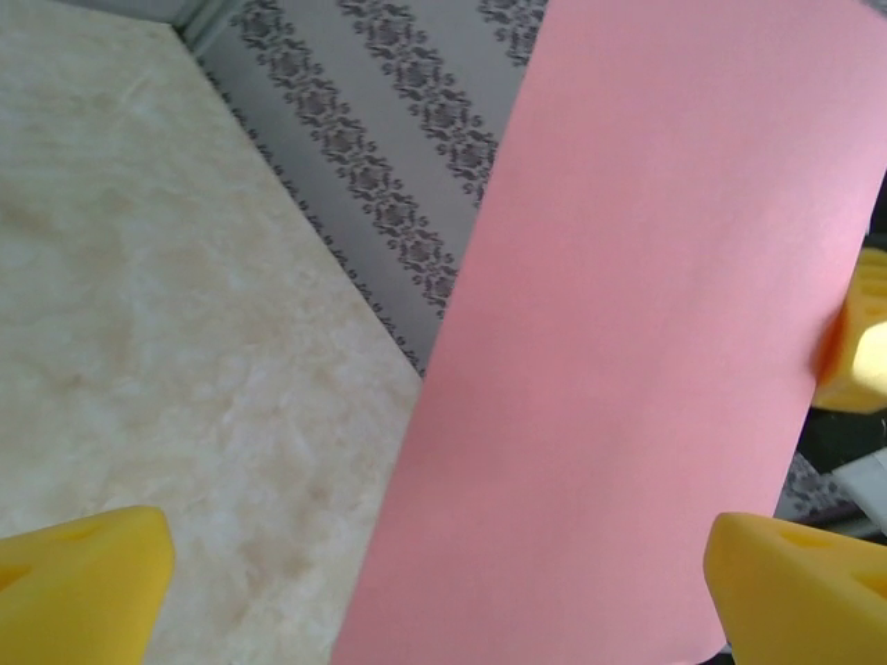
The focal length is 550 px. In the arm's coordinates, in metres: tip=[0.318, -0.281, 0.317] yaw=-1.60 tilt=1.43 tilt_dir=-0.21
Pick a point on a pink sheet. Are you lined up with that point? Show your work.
Pink sheet: at (639, 391)
Spot straight below the gripper: below the image
Gap right in the image ≈ 0.043 m
Gap up in the image ≈ 0.048 m
Image right, in the arm's axes = (cos(yaw), sin(yaw)) = (cos(-1.60), sin(-1.60)) = (-0.029, -1.000)
Image up, in the arm's axes = (-sin(yaw), cos(yaw)) = (1.000, -0.029)
Move = gap right * image right + gap up * image up = 0.043 * (-0.029, -1.000) + 0.048 * (1.000, -0.029) = (0.047, -0.044) m
New position = tip + move = (0.318, -0.281) + (0.047, -0.044) = (0.365, -0.325) m
Distance to move = sqrt(0.047^2 + (-0.044)^2) = 0.064 m
Lined up (within 0.02 m)? 0.064 >= 0.02, so no
